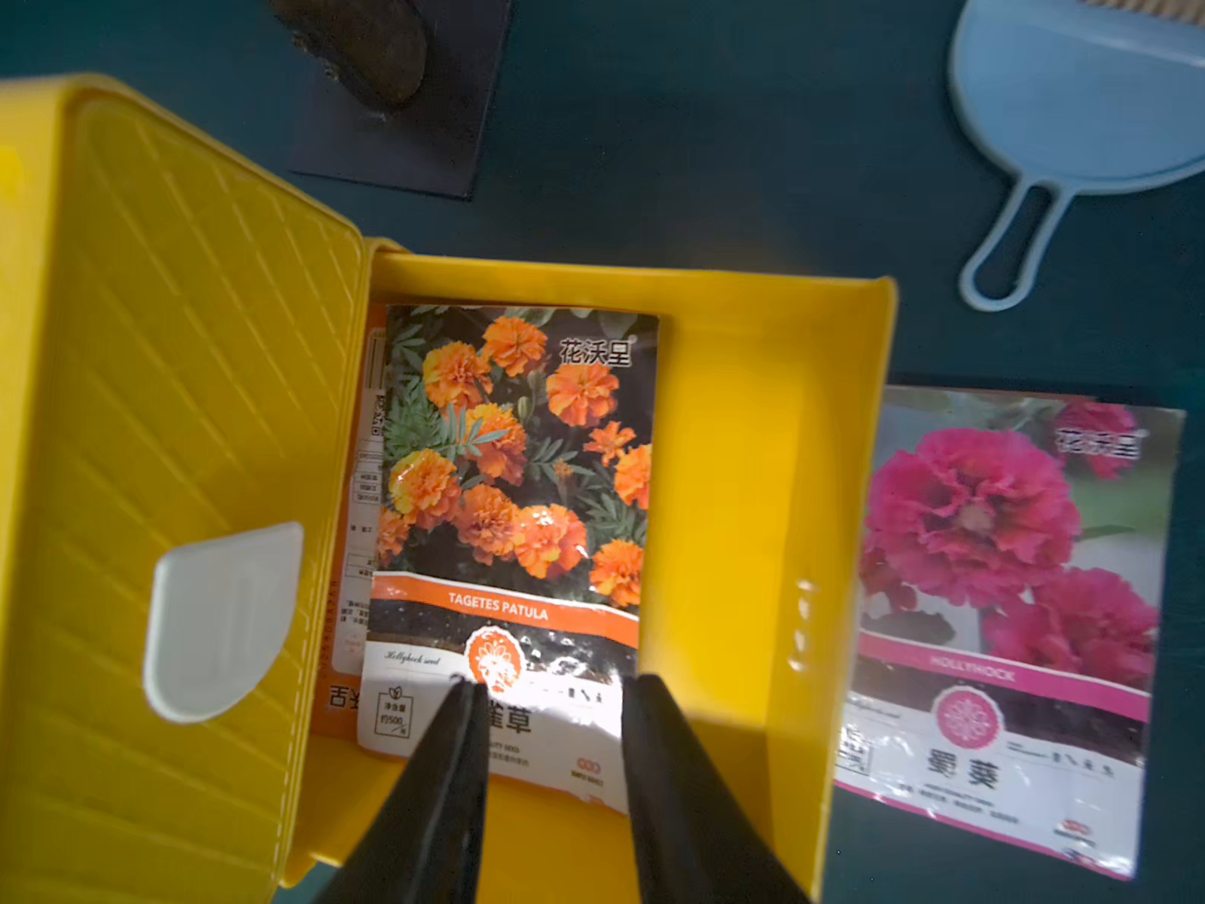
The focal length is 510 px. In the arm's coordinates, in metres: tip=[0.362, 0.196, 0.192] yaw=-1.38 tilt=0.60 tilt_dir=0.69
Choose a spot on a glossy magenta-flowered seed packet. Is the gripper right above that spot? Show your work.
Glossy magenta-flowered seed packet: at (1014, 538)
Spot straight below the gripper: (638, 602)
Gap right in the picture ~ 0.149 m
Gap up in the picture ~ 0.017 m
Picture right, in the arm's axes = (cos(yaw), sin(yaw)) = (cos(-1.38), sin(-1.38)) = (0.190, -0.982)
Picture up, in the arm's axes = (-sin(yaw), cos(yaw)) = (0.982, 0.190)
Move = gap right * picture right + gap up * picture up = 0.149 * (0.190, -0.982) + 0.017 * (0.982, 0.190) = (0.045, -0.143) m
New position = tip + move = (0.362, 0.196) + (0.045, -0.143) = (0.407, 0.053) m
Distance to move = sqrt(0.045**2 + (-0.143)**2) = 0.150 m
Lined up (within 0.02 m)? 0.150 >= 0.02, so no
